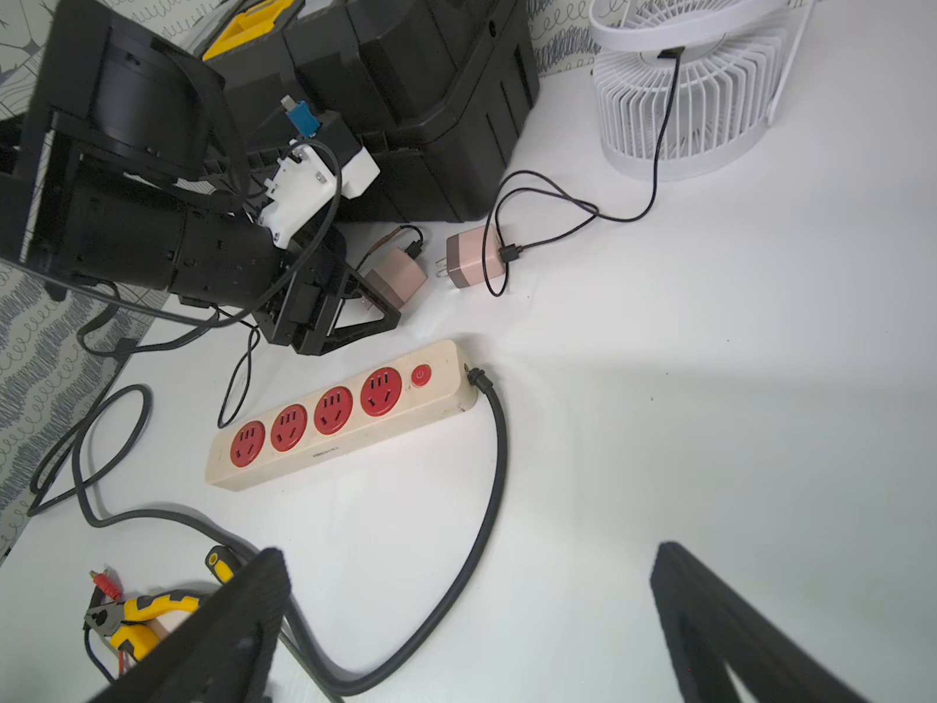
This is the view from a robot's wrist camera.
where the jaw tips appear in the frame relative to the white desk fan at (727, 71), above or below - Below.
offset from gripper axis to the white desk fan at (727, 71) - Right: 17.4 centimeters; up: 12.4 centimeters.
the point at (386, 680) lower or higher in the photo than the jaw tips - Lower.
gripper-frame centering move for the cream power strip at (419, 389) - Left: 3.7 centimeters; down: 7.0 centimeters.
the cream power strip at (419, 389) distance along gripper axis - 18.6 centimeters.
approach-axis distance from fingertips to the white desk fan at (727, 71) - 25.3 centimeters.
